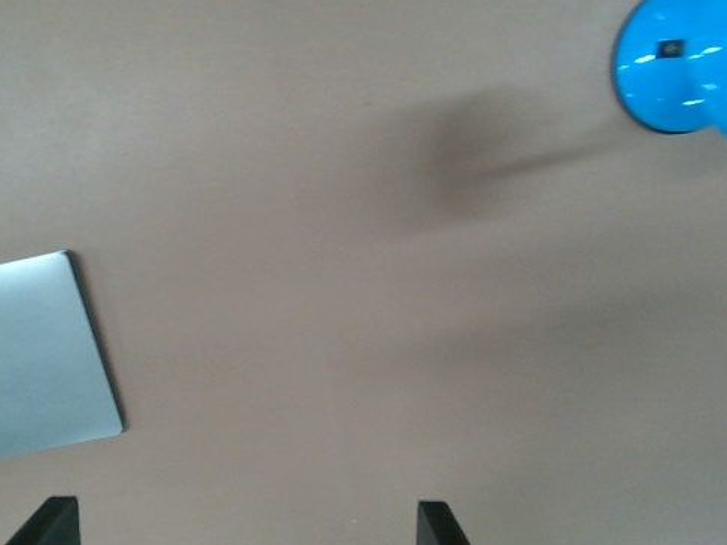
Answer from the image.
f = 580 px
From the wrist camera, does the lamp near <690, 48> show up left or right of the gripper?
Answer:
right
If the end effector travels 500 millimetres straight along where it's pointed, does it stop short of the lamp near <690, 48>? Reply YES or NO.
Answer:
NO
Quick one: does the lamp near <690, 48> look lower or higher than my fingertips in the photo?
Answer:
higher
